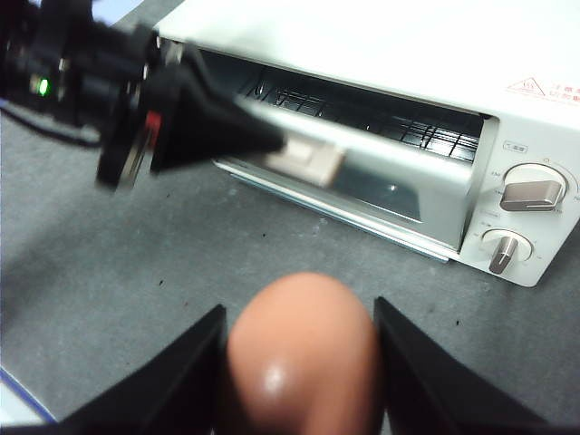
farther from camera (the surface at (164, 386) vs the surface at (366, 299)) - the surface at (366, 299)
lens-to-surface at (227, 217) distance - 0.478 m
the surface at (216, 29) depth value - 0.338 m
